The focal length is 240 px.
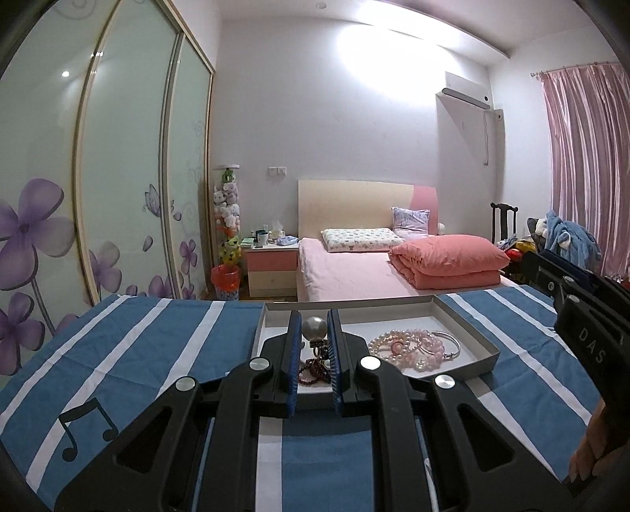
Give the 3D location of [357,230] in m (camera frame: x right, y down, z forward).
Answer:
(0.413, -0.244, 2.286)

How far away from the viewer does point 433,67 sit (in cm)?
203.0

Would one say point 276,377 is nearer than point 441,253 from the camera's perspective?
Yes

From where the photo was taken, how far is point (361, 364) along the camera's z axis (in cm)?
7.6

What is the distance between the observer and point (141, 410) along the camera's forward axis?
185 mm

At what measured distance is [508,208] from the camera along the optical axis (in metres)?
2.063

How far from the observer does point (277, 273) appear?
82.99 inches

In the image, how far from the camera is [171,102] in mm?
1167

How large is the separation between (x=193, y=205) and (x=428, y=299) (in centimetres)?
195.7

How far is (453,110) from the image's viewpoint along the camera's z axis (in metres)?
2.206

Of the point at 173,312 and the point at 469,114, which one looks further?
the point at 469,114

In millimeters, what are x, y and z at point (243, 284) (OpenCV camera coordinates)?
(-674, 272, 2228)

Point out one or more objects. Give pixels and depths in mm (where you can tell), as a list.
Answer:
- folded salmon-pink quilt [449, 262]: 1213 mm
- dark red bead bracelet [311, 370]
- thin silver bangle [449, 342]
- white floor [464, 358]: 292 mm

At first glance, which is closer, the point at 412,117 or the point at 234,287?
the point at 234,287

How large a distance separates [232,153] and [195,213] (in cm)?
70.1

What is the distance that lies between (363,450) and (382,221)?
2343mm

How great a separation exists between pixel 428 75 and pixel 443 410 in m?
3.258

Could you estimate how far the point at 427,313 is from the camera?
16.91 inches
